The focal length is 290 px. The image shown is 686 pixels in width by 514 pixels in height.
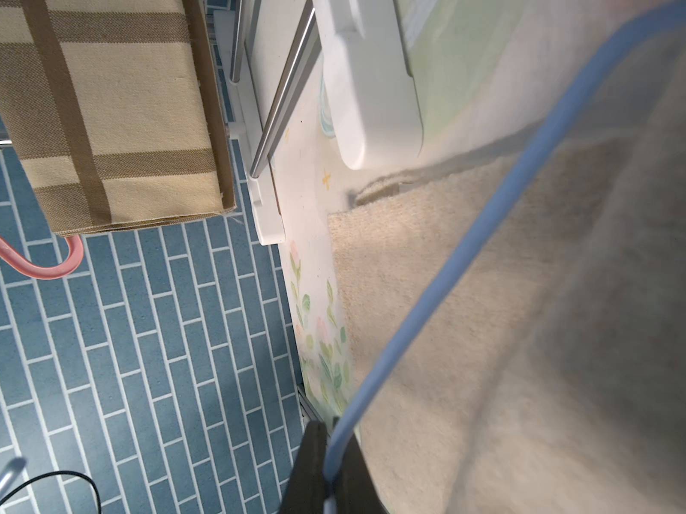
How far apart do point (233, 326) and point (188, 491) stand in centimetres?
32.8

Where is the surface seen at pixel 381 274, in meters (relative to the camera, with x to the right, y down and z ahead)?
(0.026, 0.012, 0.206)

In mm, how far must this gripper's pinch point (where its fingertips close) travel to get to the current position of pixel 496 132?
139

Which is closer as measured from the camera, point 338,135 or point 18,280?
point 338,135

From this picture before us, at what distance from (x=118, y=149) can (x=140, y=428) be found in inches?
19.08

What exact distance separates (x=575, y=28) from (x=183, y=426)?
0.73m

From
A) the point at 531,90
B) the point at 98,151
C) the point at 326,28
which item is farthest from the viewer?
the point at 98,151

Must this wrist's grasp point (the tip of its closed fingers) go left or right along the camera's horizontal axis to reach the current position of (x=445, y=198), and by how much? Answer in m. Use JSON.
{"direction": "right", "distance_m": 0.058}

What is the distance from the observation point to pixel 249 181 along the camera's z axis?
0.50 metres

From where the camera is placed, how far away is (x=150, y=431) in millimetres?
532

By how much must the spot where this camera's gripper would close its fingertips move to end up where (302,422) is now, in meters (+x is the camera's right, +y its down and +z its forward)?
(-0.093, 0.315, 0.578)

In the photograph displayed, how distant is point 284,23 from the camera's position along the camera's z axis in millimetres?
341

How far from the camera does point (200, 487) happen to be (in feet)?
1.89

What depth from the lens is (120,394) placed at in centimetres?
50.9

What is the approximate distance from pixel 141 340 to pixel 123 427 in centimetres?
15.7

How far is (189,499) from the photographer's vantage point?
56.6 centimetres

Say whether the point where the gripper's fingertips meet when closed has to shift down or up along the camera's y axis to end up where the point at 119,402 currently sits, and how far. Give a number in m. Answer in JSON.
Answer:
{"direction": "down", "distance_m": 0.204}

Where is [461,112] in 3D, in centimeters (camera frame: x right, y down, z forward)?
(6.0, -6.8, 15.4)

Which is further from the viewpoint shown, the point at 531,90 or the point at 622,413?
the point at 531,90

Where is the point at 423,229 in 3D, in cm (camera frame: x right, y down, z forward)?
(4.5, -1.4, 16.8)

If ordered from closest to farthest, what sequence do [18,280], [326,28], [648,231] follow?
[648,231] → [326,28] → [18,280]

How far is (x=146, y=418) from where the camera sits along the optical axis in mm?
529

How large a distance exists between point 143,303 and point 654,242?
650 mm

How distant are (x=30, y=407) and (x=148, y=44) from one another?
0.58 meters

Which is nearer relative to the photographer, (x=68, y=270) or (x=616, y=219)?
(x=616, y=219)

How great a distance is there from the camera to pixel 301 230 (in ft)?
1.38

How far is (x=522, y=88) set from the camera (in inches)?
4.99
